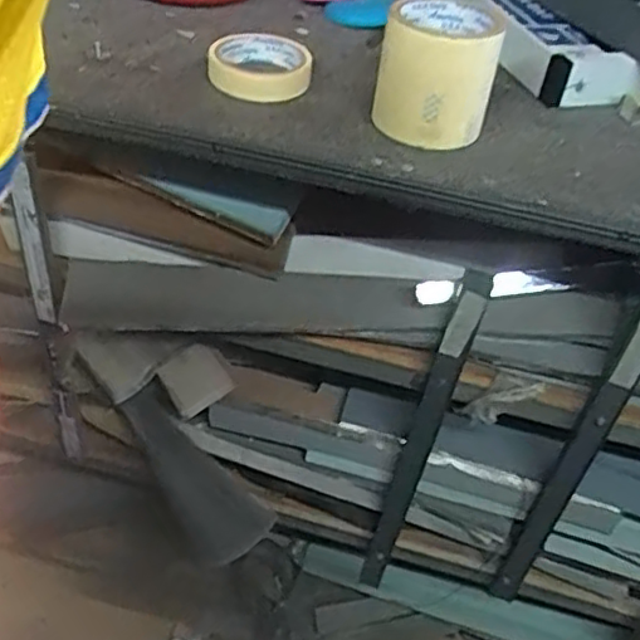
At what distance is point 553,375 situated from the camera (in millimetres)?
746

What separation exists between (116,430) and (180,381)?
154 millimetres

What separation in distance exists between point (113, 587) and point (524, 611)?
70.2 cm

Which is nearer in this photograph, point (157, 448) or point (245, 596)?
point (157, 448)

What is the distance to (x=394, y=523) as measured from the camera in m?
0.963

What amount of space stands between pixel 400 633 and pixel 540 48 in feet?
3.050

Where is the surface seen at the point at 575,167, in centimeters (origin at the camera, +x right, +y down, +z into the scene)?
(20.3, -12.1, 61.1)

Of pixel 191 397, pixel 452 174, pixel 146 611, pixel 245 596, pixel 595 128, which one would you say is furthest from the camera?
pixel 146 611

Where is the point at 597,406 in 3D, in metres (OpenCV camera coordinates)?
(0.271, 0.084, 0.753)

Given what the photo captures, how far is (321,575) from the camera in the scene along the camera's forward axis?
4.008 feet

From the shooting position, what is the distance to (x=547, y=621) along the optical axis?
3.661 ft

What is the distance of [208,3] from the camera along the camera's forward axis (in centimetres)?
82.4

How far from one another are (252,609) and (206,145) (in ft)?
2.630

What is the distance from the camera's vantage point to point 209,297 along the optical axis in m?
0.794

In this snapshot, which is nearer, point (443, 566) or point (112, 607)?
point (443, 566)

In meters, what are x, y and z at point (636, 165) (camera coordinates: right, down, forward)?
(0.264, -0.129, 0.640)

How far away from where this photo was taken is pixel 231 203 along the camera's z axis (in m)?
0.716

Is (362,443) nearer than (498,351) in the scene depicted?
No

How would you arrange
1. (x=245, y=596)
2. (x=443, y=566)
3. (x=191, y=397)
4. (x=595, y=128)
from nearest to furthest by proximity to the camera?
(x=595, y=128) < (x=191, y=397) < (x=443, y=566) < (x=245, y=596)

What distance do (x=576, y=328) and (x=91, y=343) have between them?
52.9 centimetres

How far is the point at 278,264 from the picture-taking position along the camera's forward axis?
2.415 feet

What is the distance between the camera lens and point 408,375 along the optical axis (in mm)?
806

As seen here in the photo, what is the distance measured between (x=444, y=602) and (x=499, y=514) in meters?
0.326
